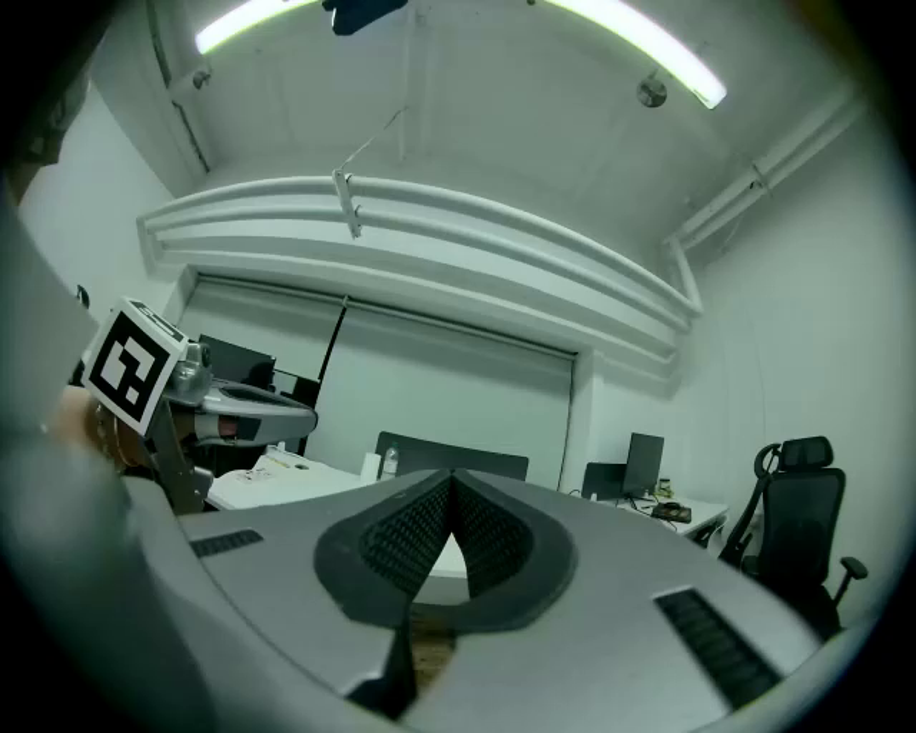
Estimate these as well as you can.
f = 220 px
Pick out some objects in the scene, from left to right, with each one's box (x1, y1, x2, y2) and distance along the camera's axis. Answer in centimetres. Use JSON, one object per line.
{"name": "white roller blind", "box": [306, 309, 572, 488], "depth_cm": 134.1}
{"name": "white pipe", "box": [349, 176, 701, 316], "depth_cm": 83.1}
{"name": "black computer monitor", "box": [376, 431, 530, 481], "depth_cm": 102.2}
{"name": "clear plastic bottle", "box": [381, 442, 399, 481], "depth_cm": 93.1}
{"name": "black computer monitor", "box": [623, 432, 664, 497], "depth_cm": 107.4}

